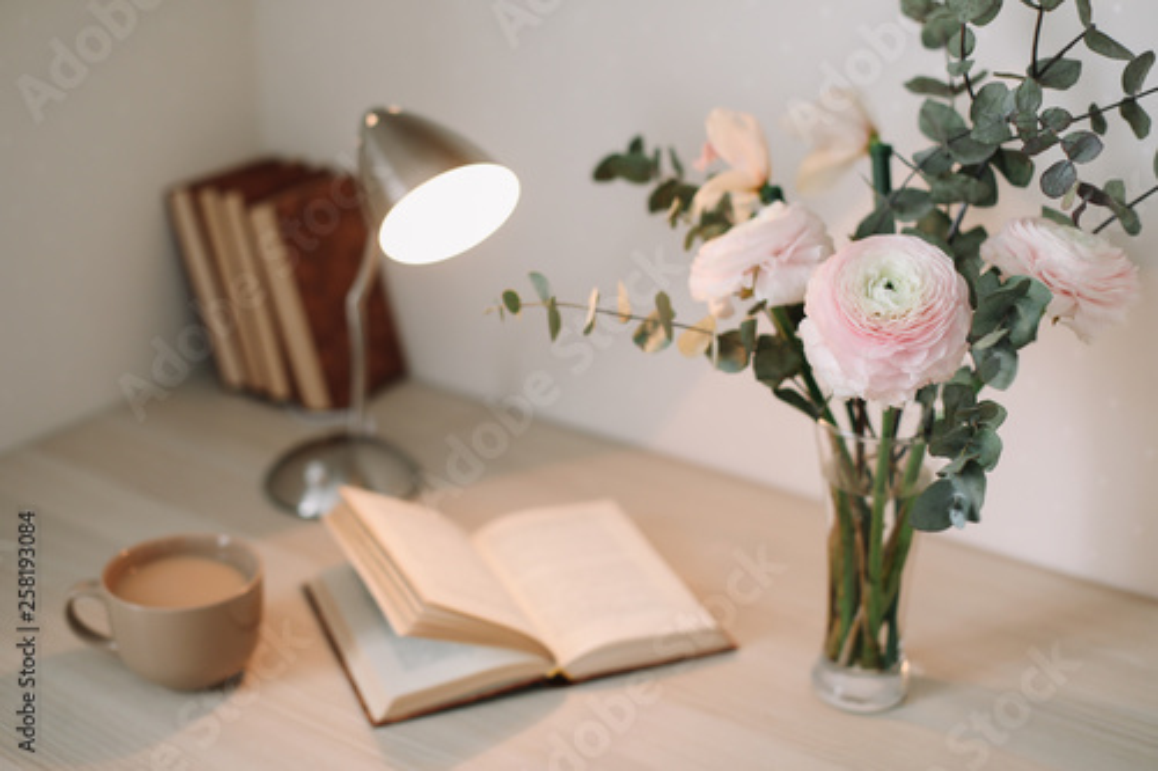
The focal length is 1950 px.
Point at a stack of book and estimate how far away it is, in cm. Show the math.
Location: (281, 278)
Opposite edges: (230, 170), (343, 406)
Span in pixels = sqrt((343 - 230)^2 + (406 - 170)^2) = 262 px
Physical span: about 20.3 cm
Distance from the camera = focal length * physical span / span in pixels = 1950 * 20.3 / 262 = 151.1 cm
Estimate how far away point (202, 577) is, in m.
1.22
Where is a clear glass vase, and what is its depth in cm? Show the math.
Location: (867, 563)
Opposite edges: (860, 711), (871, 431)
Span in pixels = sqrt((871 - 860)^2 + (711 - 431)^2) = 280 px
Physical span: about 17.0 cm
Distance from the camera = focal length * physical span / span in pixels = 1950 * 17.0 / 280 = 118.4 cm
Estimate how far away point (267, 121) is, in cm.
159.6
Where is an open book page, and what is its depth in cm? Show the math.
Location: (596, 589)
Opposite edges: (489, 524), (723, 649)
Span in pixels = sqrt((723 - 489)^2 + (649 - 524)^2) = 265 px
Physical span: about 17.5 cm
Distance from the camera = focal length * physical span / span in pixels = 1950 * 17.5 / 265 = 128.8 cm
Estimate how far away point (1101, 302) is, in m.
1.08
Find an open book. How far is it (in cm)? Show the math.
Location: (496, 600)
Opposite edges: (311, 596), (714, 619)
Span in pixels = sqrt((714 - 311)^2 + (619 - 596)^2) = 404 px
Physical span: about 25.9 cm
Distance from the camera = focal length * physical span / span in pixels = 1950 * 25.9 / 404 = 125.0 cm
